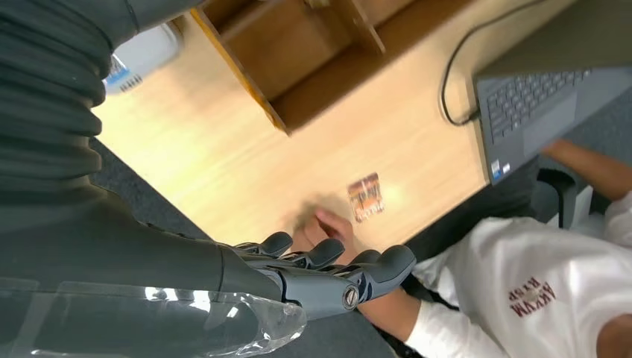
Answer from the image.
what depth is point column 463, row 193 at
Give it in cm.
approx. 61.3 cm
distance camera point column 144, row 64
Give it in cm.
approx. 27.8 cm
Which object, point column 544, row 279 or point column 429, row 177, has more distance to the camera?
point column 544, row 279
From the camera, how far is point column 342, row 329 (cm)?
approx. 227.8 cm
How far are point column 429, row 177 and point column 144, row 64 from each other (cm)?
approx. 45.2 cm
Need depth of point column 331, row 92 from the camera. Give it in cm.
approx. 25.0 cm
How far does point column 441, row 336 lie from the point of view of this shot (cm)?
approx. 65.6 cm
